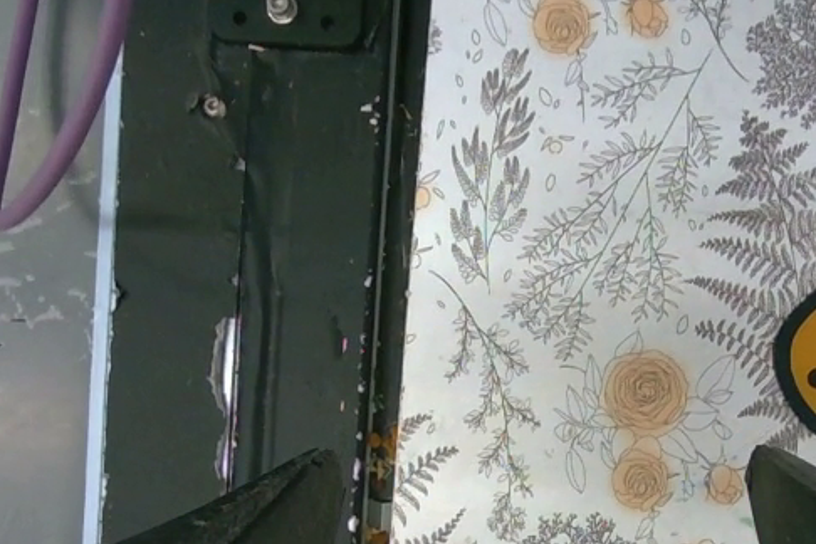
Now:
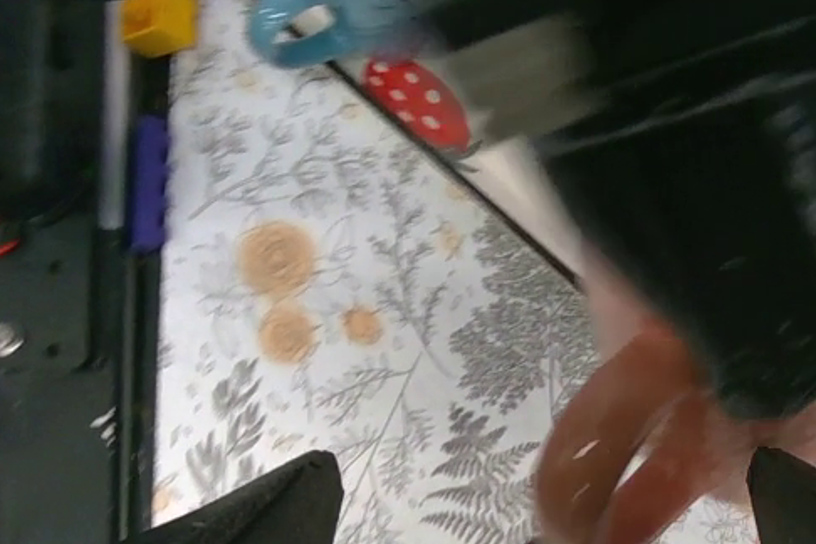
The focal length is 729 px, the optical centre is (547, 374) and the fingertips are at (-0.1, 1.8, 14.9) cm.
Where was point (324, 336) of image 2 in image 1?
[603, 26]
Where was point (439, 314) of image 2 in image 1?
[735, 5]
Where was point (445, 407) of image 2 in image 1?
[737, 115]
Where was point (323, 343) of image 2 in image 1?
[601, 33]
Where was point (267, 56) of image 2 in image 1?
out of view
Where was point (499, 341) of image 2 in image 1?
[805, 40]
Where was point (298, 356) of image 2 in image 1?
[573, 47]
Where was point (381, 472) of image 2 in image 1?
[659, 185]
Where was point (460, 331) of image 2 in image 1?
[760, 26]
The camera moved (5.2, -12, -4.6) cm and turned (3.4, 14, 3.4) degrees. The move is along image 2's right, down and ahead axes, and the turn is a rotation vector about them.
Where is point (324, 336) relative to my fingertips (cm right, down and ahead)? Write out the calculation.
In image 1: (603, 26)
Lens distortion: small
Without the rotation = (603, 26) rotated by (-3.4, -14, -3.4) degrees = (405, 76)
Disparity in y = 76 - 336 = -260 px
Pixels from centre = 76 - 374 = -298 px
Depth = (focal length * move down - pixels from centre * move ahead) / disparity = (729 * (-12) - (-298) * (-4.6)) / (-260) = (-8748 - 1370.8) / (-260) = -10118.8 / (-260) = 38.9 cm
Right of the camera = (x - centre x) * depth / focal length = (324 - 547) * 38.9 / 729 = -11.9 cm
Down from the camera = (y - centre y) * depth / focal length = (336 - 374) * 38.9 / 729 = -2.0 cm
From the fingertips = (right, down, depth) - fingertips = (-11.9, -2.0, 38.9) - (-0.1, 1.8, 14.9) = (-11.8, -3.8, 24.0) cm
Would the fingertips close on that exact spot? no
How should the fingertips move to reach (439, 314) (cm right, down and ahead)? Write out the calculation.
In image 1: (735, 5)
Lens distortion: small
Without the rotation = (735, 5) rotated by (-3.4, -14, -3.4) degrees = (531, 63)
Disparity in y = 63 - 314 = -251 px
Pixels from centre = 63 - 374 = -311 px
Depth = (focal length * move down - pixels from centre * move ahead) / disparity = (729 * (-12) - (-311) * (-4.6)) / (-251) = (-8748 - 1430.6) / (-251) = -10178.6 / (-251) = 40.6 cm
Right of the camera = (x - centre x) * depth / focal length = (439 - 547) * 40.6 / 729 = -6.0 cm
Down from the camera = (y - centre y) * depth / focal length = (314 - 374) * 40.6 / 729 = -3.3 cm
From the fingertips = (right, down, depth) - fingertips = (-6.0, -3.3, 40.6) - (-0.1, 1.8, 14.9) = (-5.9, -5.1, 25.7) cm
Would the fingertips close on that exact spot? no
